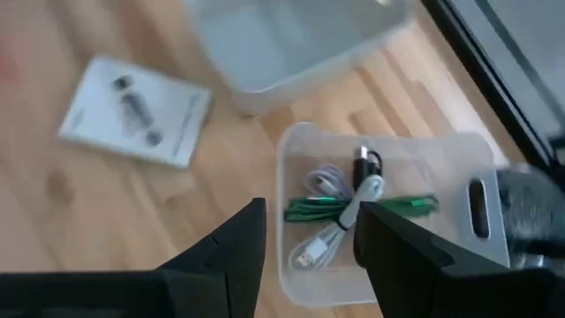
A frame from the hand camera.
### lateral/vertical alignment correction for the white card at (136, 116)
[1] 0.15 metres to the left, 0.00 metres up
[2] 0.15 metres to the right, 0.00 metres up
1

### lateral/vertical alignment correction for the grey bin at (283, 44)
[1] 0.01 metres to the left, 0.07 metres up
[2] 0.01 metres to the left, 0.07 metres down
1

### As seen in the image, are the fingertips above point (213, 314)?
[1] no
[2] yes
2

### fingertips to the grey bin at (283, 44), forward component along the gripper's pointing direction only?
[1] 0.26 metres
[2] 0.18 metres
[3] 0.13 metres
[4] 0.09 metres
1

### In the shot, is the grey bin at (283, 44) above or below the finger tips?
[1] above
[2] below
1

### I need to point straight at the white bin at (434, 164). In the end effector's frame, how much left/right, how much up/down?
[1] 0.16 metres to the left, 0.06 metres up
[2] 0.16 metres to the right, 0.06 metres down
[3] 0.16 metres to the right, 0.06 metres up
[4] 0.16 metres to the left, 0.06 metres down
2

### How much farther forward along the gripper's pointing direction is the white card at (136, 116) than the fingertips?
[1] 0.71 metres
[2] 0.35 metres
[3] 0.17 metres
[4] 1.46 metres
3

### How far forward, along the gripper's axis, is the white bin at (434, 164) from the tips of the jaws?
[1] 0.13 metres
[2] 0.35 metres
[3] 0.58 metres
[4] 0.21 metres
4

